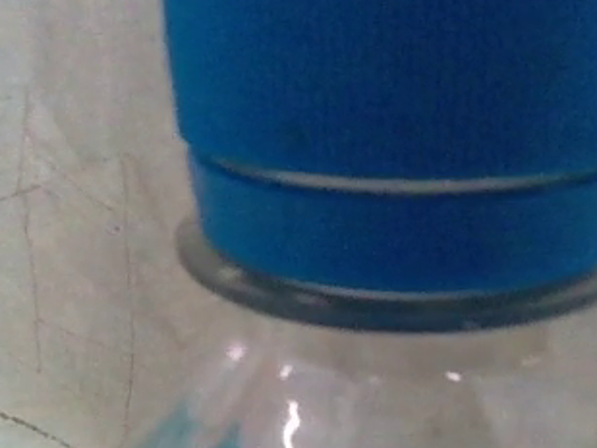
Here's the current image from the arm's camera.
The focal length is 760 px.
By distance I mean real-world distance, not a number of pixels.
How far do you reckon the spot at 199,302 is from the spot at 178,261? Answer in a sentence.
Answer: The spot at 199,302 and the spot at 178,261 sit about 0.6 cm from each other.
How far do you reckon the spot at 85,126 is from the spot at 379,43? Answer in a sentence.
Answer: The spot at 85,126 and the spot at 379,43 sit about 3.9 cm from each other.
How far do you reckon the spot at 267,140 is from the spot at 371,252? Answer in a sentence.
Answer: The spot at 267,140 and the spot at 371,252 sit about 1.5 cm from each other.
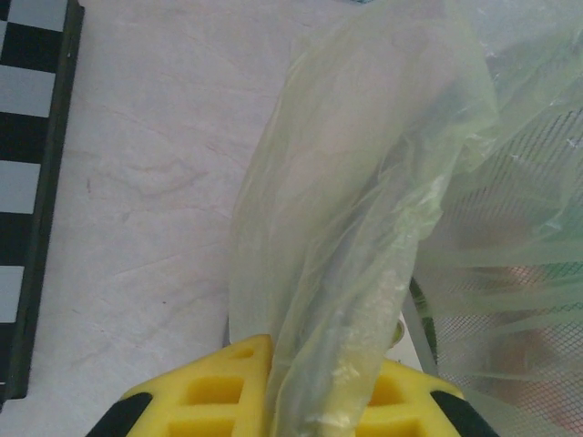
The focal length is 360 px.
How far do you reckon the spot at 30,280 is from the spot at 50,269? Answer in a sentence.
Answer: The spot at 30,280 and the spot at 50,269 sit about 2.8 cm from each other.
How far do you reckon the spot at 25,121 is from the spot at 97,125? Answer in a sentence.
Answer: The spot at 25,121 and the spot at 97,125 sit about 6.2 cm from each other.
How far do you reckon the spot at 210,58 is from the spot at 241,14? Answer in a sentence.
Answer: The spot at 210,58 and the spot at 241,14 sit about 7.0 cm from each other.
